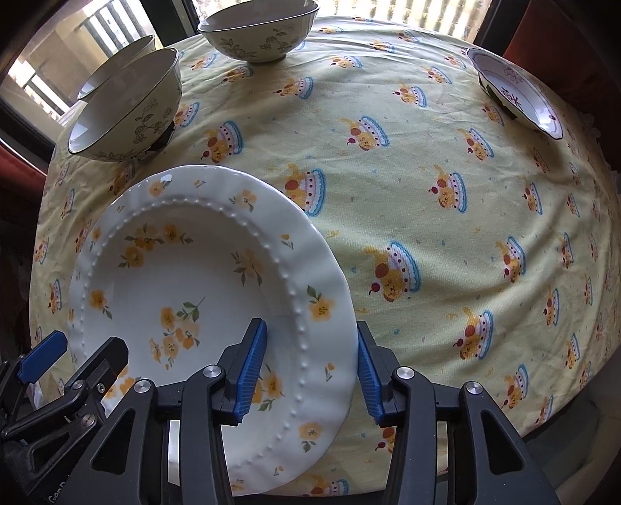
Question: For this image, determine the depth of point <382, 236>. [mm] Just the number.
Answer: 154

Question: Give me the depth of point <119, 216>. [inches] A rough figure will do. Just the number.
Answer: 5

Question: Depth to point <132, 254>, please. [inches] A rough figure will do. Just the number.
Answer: 5

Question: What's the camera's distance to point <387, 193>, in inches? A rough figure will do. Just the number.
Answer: 6

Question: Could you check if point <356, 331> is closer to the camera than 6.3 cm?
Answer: No

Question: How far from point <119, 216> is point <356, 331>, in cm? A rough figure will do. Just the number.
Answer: 16

